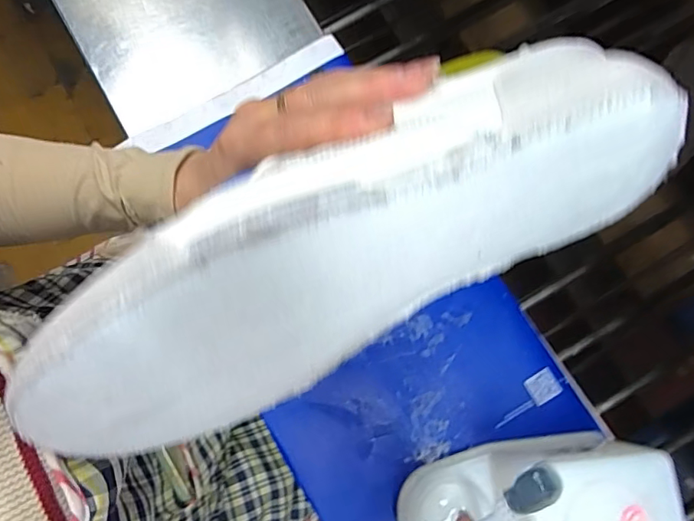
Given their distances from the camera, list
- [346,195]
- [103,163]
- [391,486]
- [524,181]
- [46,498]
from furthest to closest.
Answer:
[391,486]
[103,163]
[46,498]
[524,181]
[346,195]

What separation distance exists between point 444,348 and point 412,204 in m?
0.323

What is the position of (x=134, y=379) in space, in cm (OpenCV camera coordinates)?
(-7.6, 4.3, 17.1)

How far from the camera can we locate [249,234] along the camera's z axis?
0.156 m

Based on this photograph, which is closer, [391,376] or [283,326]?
[283,326]

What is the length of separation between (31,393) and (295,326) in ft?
0.311

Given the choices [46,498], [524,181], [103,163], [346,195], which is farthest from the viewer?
[103,163]

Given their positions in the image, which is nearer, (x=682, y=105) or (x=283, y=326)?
(x=283, y=326)

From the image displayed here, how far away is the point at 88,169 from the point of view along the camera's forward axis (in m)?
0.299

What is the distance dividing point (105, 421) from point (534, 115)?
0.642 feet

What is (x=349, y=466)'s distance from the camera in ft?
1.461

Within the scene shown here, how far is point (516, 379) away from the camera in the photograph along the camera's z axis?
473 millimetres

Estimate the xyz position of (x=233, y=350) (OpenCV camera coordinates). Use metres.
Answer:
(-0.042, 0.034, 0.180)

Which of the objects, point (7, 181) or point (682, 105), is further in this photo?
point (7, 181)

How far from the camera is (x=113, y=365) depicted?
164mm

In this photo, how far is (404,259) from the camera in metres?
0.194

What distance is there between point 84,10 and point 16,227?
1.121 ft

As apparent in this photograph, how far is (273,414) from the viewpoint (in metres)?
0.449

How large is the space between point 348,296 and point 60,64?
58.91 inches

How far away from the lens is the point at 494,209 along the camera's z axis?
199 millimetres

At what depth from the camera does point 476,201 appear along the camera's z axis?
19.2 cm

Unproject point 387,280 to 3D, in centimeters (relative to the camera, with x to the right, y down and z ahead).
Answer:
(1.6, 0.8, 19.6)

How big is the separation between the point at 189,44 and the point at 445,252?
18.39 inches
